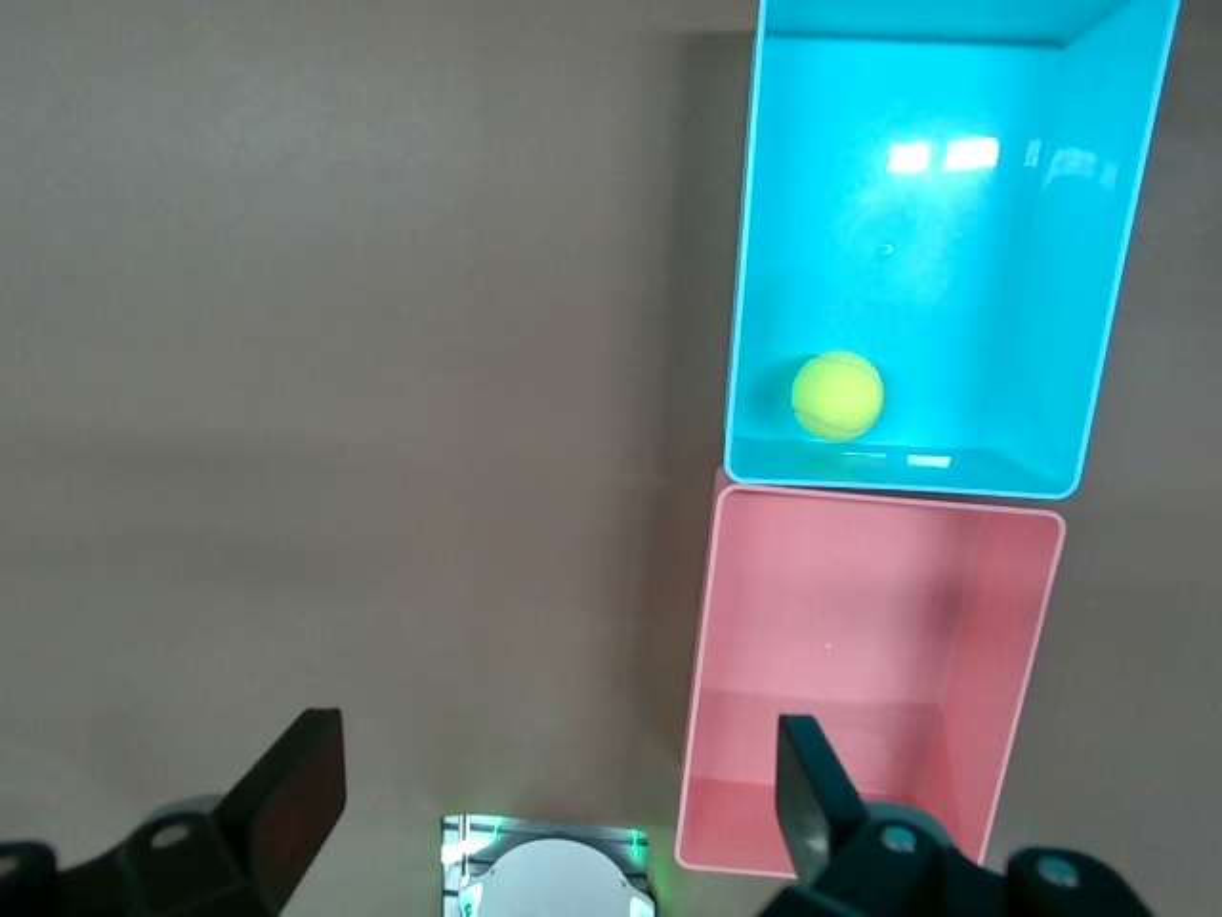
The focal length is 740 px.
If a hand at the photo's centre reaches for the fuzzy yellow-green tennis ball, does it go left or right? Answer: right
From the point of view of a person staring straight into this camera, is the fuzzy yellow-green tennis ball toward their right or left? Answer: left
